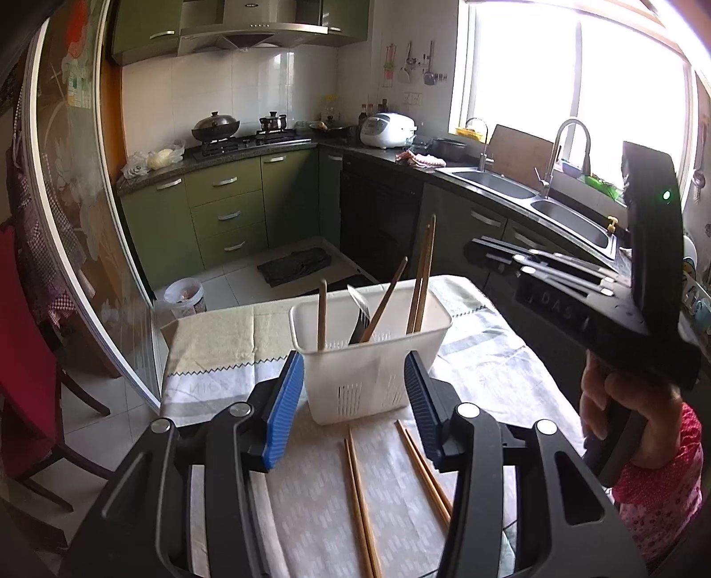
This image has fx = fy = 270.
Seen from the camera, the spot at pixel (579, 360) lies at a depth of 68.2 centimetres.
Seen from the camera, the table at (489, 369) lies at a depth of 37.8 centimetres.
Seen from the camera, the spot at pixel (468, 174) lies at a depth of 112.5 centimetres.
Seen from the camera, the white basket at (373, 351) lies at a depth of 22.3 centimetres.
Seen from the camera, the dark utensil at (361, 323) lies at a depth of 26.0 centimetres.
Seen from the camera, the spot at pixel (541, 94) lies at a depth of 89.1 centimetres.
